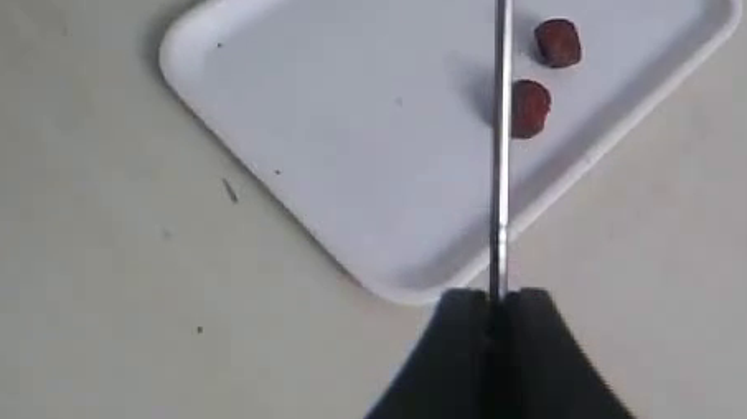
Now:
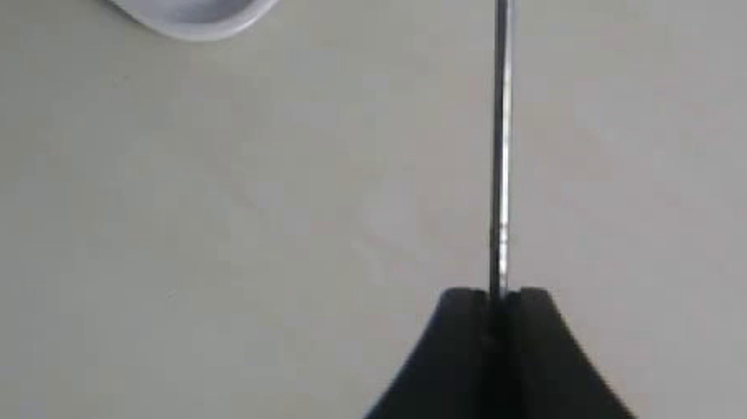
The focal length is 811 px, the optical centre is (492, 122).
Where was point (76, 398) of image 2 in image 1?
out of view
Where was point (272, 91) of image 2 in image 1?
hidden
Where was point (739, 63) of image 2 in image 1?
out of view
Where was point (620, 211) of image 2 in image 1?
out of view
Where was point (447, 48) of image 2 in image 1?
[638, 328]
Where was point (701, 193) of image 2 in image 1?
out of view
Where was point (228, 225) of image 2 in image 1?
out of view
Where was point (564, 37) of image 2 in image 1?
out of view
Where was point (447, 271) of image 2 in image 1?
out of view
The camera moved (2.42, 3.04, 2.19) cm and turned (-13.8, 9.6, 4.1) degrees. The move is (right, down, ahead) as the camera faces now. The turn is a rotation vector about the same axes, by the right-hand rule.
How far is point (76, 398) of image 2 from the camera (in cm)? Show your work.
Same point in image 1: out of view, so can't triangulate
Depth ≈ 27.6 cm
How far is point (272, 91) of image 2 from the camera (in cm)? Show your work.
Same point in image 1: hidden, so can't triangulate
Depth ≈ 32.3 cm
